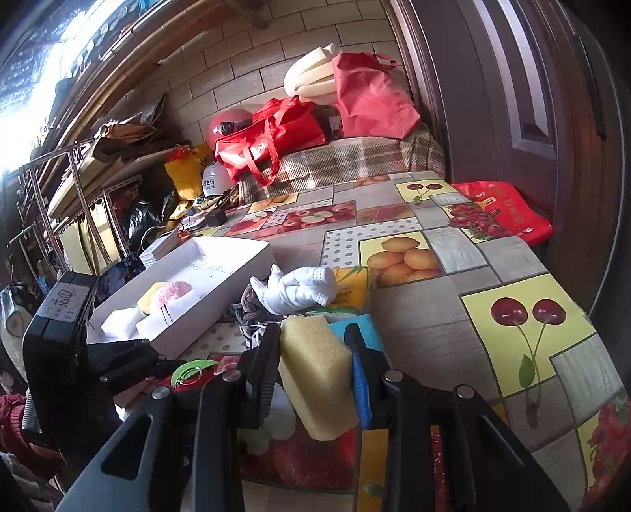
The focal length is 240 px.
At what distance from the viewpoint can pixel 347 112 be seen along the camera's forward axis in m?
0.66

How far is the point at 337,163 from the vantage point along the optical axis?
76.1cm

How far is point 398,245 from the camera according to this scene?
0.33 m

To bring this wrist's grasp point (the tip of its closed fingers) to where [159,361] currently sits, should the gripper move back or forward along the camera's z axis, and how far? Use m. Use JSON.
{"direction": "forward", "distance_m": 0.042}

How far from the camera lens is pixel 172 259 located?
452mm

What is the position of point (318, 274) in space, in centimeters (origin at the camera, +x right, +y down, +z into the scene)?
(0.5, 0.6, 20.1)

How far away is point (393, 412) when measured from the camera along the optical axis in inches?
2.53

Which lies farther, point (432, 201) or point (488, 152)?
point (488, 152)

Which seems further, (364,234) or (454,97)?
(454,97)

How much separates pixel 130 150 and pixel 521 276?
128.3 cm

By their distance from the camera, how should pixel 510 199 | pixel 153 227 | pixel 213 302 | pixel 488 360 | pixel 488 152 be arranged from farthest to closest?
pixel 153 227, pixel 488 152, pixel 510 199, pixel 213 302, pixel 488 360

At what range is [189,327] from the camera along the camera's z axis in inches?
9.84

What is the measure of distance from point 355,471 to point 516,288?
0.23m

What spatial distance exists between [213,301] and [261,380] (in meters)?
0.22

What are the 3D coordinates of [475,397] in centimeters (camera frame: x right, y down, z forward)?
(5.5, 4.5, 6.0)

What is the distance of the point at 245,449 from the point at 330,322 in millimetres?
130

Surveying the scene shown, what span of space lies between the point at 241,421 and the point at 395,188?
564mm

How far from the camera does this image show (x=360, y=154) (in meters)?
0.71

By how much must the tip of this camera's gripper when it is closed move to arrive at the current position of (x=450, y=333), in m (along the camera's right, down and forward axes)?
(0.119, 0.021, 0.052)

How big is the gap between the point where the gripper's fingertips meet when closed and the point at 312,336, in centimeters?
1.5

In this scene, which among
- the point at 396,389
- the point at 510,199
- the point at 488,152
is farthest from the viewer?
the point at 488,152

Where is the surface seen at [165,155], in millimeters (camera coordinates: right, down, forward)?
(-729, -552, 952)

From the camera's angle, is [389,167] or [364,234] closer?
[364,234]

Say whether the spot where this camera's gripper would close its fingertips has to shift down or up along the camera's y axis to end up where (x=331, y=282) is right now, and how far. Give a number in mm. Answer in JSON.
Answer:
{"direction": "up", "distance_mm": 24}

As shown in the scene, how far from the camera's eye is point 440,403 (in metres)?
0.07

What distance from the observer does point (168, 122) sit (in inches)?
40.13

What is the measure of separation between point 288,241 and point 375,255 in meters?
0.18
